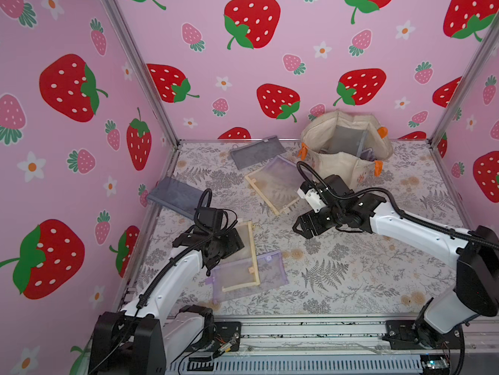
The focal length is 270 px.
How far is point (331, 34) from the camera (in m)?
0.92
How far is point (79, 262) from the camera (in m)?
0.72
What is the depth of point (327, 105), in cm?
113.9
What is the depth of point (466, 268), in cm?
43.3
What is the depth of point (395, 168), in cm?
114.7
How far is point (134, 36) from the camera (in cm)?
90.5
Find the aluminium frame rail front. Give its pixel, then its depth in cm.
(255, 329), 77.9 cm
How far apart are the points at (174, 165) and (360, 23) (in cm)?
89.8
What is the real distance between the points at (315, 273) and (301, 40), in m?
0.77
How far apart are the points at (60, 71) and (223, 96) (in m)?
0.53
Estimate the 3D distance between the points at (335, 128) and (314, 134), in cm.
8.8
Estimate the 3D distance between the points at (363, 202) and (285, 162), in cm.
57.5
